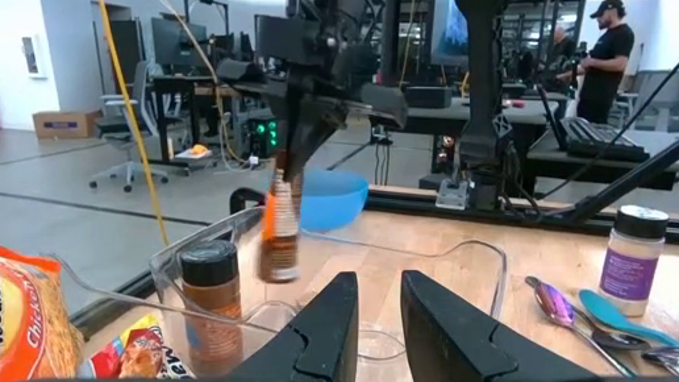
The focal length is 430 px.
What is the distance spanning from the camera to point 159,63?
3.63m

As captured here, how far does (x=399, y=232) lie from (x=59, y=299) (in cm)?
49.0

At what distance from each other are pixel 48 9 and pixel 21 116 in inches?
51.23

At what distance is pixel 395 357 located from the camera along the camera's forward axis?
1.247ft

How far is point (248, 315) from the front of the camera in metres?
0.44

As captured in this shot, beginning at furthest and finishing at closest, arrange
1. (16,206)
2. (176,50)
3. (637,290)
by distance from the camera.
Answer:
1. (176,50)
2. (16,206)
3. (637,290)

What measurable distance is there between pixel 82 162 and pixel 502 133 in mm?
4767

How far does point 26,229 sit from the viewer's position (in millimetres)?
2781

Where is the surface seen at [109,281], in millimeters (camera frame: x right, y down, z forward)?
(-1189, 467, 2166)

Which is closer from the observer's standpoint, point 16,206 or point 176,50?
point 16,206

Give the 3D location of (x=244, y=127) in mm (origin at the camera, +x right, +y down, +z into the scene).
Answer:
(-1004, -667, 4513)

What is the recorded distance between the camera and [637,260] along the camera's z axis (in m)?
0.43

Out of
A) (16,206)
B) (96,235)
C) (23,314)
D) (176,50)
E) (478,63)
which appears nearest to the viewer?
(23,314)

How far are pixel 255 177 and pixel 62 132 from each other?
2.71 m

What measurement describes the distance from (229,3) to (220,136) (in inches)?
67.60

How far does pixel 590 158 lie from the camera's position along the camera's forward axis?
3.068ft

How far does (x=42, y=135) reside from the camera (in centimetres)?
518.9

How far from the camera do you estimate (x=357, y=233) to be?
665 mm

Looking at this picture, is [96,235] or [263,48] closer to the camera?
[263,48]

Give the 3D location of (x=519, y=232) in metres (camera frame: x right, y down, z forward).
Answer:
(0.288, 0.067, 0.682)

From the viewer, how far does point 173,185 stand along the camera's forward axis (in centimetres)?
384.8

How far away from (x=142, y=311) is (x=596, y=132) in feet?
3.52
